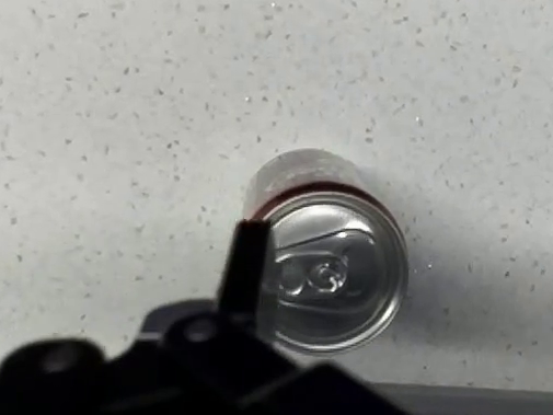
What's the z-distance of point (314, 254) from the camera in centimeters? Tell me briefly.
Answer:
Its depth is about 25.8 centimeters.
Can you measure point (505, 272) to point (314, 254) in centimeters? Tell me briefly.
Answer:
14.2 centimeters
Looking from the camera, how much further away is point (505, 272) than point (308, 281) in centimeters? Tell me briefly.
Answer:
10.4 centimeters behind.
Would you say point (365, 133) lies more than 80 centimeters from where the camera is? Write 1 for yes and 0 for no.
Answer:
0
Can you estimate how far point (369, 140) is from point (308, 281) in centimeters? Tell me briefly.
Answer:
11.1 centimeters or so.
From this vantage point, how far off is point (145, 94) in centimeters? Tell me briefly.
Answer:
Looks like 34.4 centimeters.
